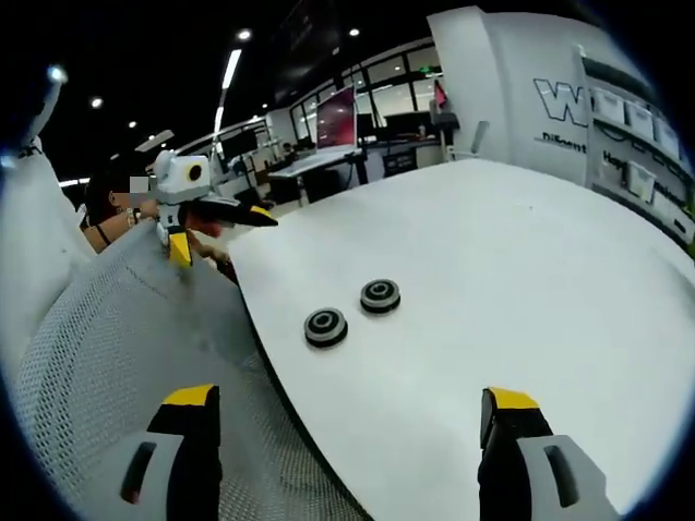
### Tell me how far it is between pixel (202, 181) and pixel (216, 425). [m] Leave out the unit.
0.298

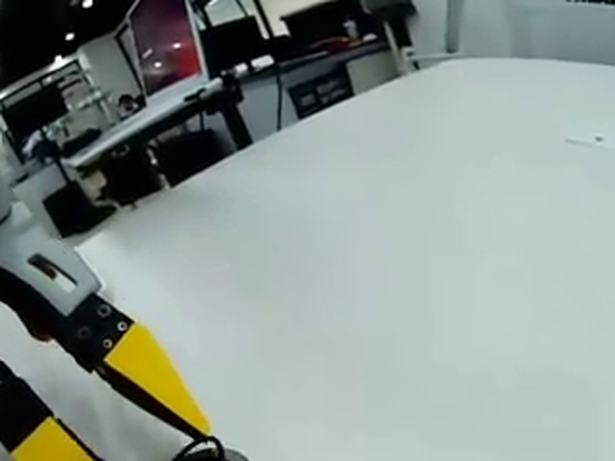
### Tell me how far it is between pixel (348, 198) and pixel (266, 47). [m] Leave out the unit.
2.424

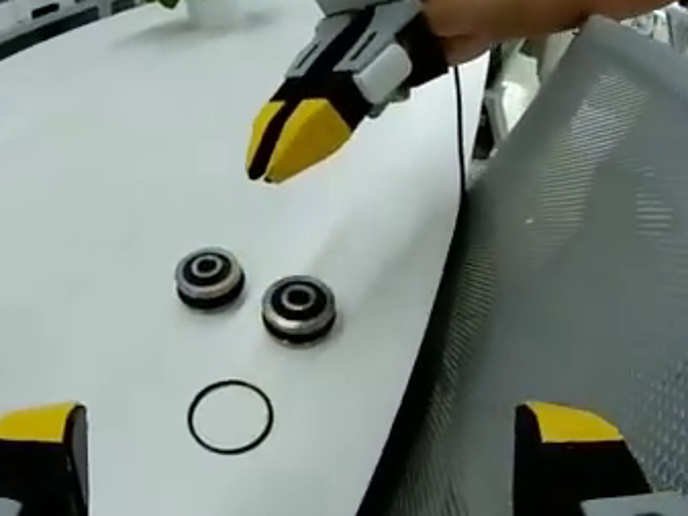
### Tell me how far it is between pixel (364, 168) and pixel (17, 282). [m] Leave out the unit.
0.317

